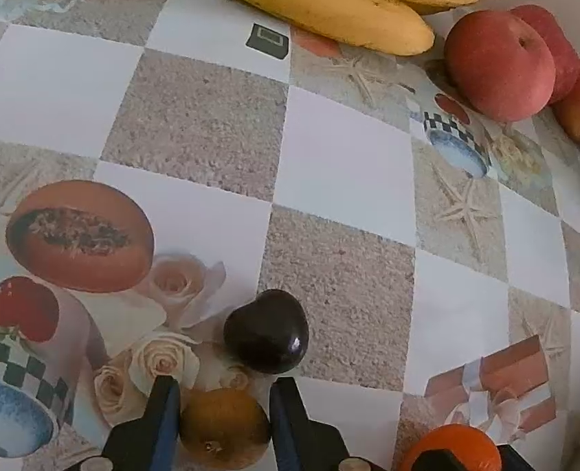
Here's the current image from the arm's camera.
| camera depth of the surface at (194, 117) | 16.4 cm |
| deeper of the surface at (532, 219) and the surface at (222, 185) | the surface at (532, 219) |
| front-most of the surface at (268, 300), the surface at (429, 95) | the surface at (268, 300) |
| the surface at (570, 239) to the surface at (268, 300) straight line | 23.6 cm |
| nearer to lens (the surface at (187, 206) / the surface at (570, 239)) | the surface at (187, 206) |
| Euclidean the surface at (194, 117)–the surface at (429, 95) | 14.4 cm |
